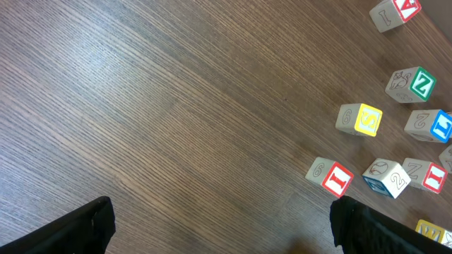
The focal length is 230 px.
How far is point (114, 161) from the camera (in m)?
0.217
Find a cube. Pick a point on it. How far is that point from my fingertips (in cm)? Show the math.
Where the fingertips would meet: pixel (224, 208), depth ~ 9.5 cm
Cube: pixel (386, 178), depth ~ 25.2 cm
Ahead = object depth - fingertip depth = 25.2 - 9.5 = 15.7 cm
Right of the fingertips ~ 17.8 cm
Down from the fingertips ~ 2.3 cm
Distance = sqrt(ahead**2 + right**2 + down**2) = sqrt(15.7**2 + 17.8**2 + 2.3**2) = 23.8 cm
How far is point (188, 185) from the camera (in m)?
0.234
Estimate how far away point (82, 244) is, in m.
0.077
